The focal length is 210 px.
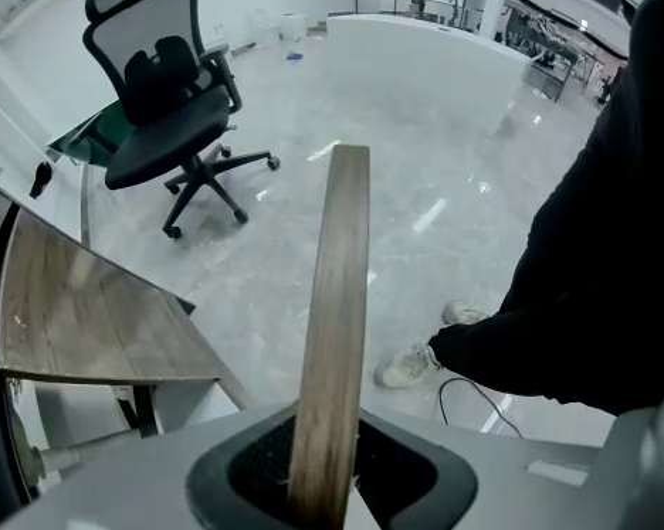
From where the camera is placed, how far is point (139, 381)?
21.6 cm

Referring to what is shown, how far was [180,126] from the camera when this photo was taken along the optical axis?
0.593 metres

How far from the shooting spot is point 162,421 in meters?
0.262

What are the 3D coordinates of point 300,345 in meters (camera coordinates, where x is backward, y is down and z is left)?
(-0.654, 0.258, 0.104)

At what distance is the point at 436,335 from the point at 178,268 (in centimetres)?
106.2

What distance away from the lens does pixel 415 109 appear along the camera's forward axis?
127.9cm

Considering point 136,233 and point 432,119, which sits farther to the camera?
point 432,119

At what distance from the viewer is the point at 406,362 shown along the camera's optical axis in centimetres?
59.0

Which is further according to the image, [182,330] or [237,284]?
[237,284]

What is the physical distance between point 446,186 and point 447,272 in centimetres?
45.9

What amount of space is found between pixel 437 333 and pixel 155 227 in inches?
55.51

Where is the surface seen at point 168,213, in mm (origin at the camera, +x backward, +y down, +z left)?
(-1006, -312, 891)

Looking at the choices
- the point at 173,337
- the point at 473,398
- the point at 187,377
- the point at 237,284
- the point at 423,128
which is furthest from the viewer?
the point at 423,128

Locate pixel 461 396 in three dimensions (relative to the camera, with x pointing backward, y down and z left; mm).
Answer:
(-548, 408, -425)

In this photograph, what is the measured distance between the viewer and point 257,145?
1188 mm

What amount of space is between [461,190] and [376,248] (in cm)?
54.7

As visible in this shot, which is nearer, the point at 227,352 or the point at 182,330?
the point at 182,330

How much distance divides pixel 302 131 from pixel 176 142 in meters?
0.832

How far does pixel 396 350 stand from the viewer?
24.81 inches

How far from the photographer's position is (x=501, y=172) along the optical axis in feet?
3.234

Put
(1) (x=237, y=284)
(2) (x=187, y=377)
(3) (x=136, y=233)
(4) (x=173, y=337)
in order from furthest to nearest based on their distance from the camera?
(3) (x=136, y=233), (1) (x=237, y=284), (4) (x=173, y=337), (2) (x=187, y=377)

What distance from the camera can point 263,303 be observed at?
73.0 centimetres

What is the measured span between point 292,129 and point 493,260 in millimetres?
1281
